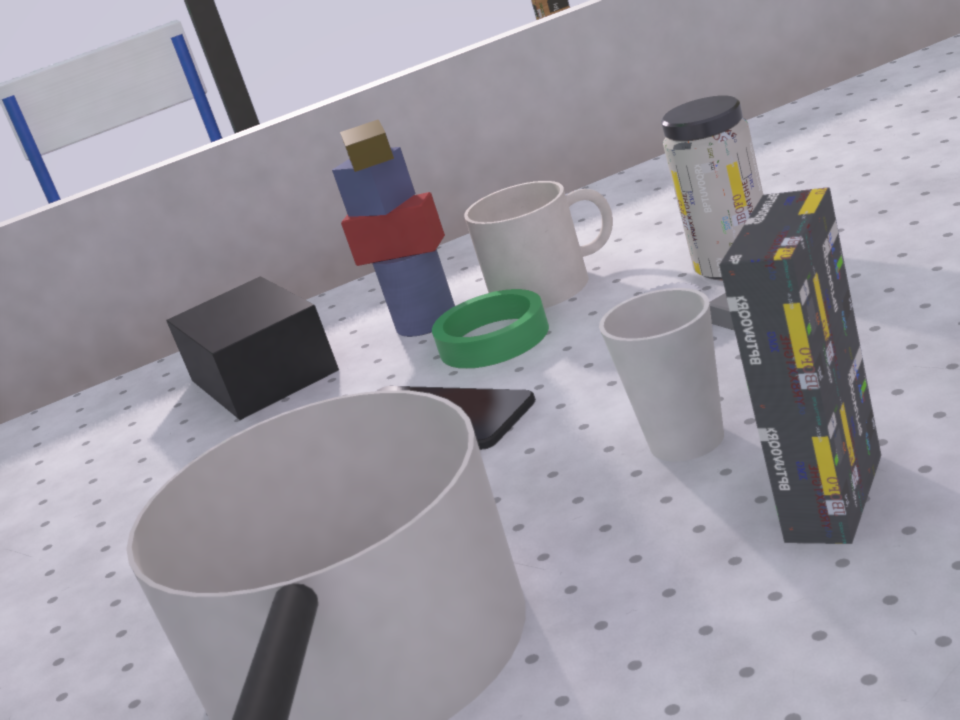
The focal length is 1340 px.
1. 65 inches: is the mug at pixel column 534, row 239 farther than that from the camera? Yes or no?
no
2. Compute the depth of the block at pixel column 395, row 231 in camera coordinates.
About 45.1 inches from the camera.
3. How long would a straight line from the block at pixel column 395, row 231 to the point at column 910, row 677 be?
Around 25.0 inches.
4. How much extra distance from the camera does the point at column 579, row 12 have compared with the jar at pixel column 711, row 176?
About 15.3 inches further away.
